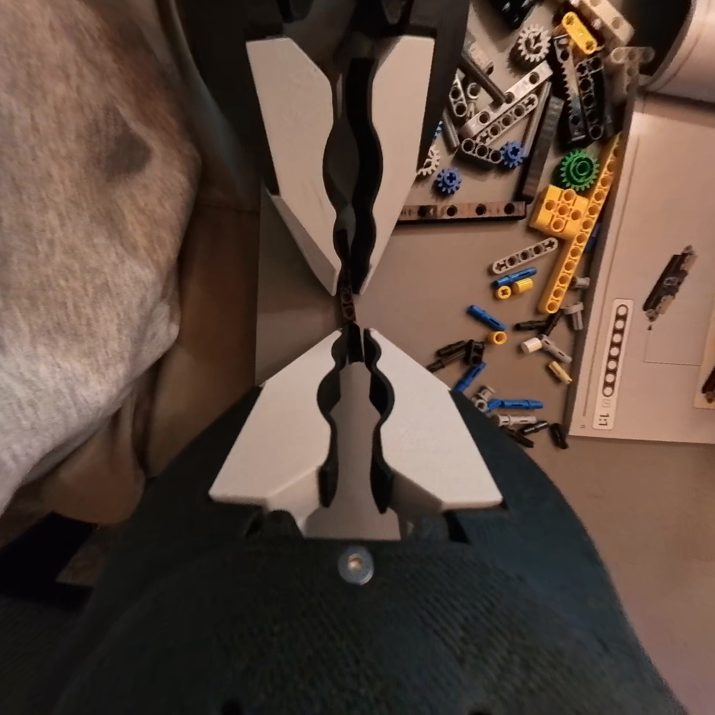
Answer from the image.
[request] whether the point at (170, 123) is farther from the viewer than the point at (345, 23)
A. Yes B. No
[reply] A
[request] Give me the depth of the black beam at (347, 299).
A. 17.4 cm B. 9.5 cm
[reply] A
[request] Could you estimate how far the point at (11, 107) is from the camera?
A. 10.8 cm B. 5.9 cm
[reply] A
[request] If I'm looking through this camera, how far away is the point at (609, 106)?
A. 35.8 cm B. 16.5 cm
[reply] B
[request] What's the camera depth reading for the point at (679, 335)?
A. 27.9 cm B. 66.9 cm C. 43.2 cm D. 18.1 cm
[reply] D
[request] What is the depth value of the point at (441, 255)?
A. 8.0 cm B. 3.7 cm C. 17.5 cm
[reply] C
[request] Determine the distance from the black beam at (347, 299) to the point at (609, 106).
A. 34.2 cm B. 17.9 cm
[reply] B
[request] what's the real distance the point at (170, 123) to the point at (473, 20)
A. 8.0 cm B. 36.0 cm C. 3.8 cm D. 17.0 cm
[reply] D
